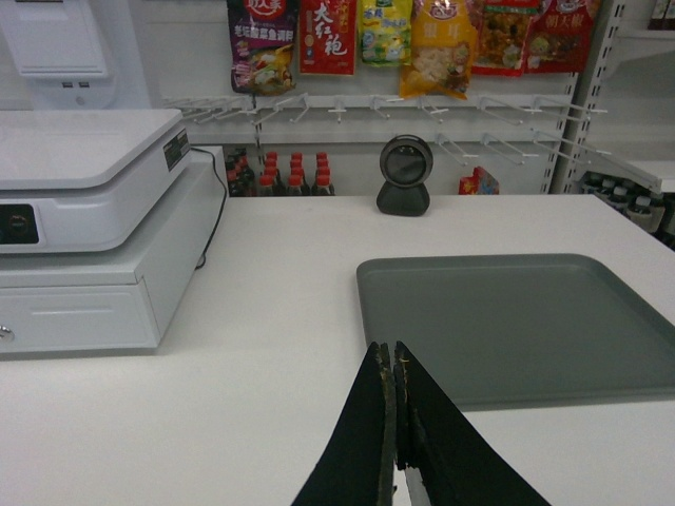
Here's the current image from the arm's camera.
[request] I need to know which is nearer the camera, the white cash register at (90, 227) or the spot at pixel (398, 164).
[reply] The white cash register at (90, 227).
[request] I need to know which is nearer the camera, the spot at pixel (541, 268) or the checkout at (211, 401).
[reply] The checkout at (211, 401).
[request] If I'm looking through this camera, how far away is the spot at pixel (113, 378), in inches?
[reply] 16.5 in.
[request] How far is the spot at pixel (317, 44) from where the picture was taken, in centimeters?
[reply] 106.0 cm.
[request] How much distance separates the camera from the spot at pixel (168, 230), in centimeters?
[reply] 48.2 cm.
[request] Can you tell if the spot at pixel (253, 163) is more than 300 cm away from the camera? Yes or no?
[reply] No.
